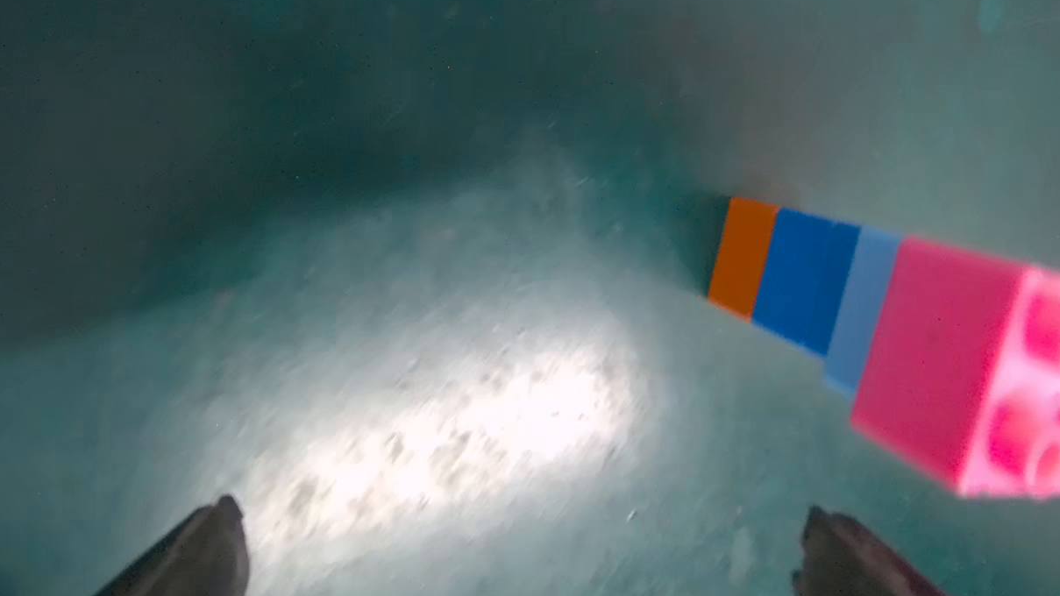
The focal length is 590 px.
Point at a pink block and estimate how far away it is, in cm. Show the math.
Position in the image: (1008, 347)
Edge pixels: (981, 495), (1039, 268)
Apparent span = √((1039 − 981)² + (495 − 268)²) = 234 px
Real span ≈ 3.2 cm
Distance = focal length × real span / apparent span = 590 × 3.2 / 234 = 8.1 cm
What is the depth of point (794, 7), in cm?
17.3
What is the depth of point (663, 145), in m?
0.165
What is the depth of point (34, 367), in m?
0.122
